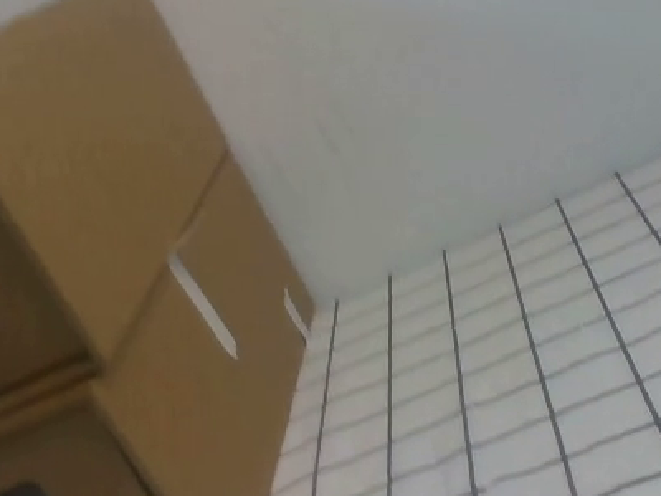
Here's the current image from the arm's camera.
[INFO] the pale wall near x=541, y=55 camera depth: 725 mm.
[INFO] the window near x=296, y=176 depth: Not in the image.
